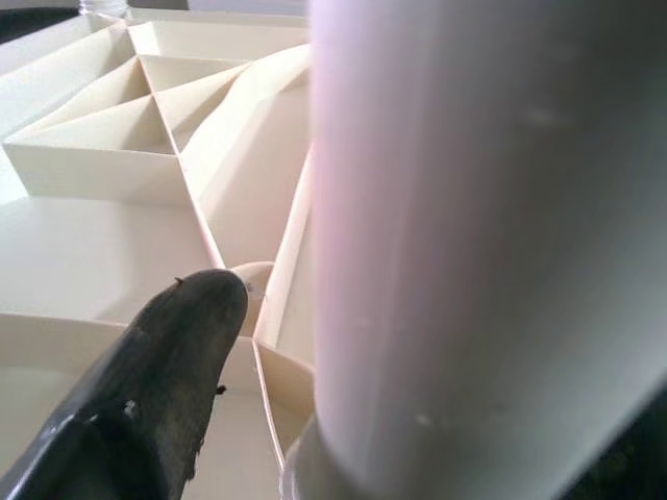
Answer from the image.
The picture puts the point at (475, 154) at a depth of 2.7 inches.
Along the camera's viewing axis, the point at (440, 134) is 3.0 inches out.
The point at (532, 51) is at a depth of 2.5 inches.
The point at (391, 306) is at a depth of 3.0 inches.
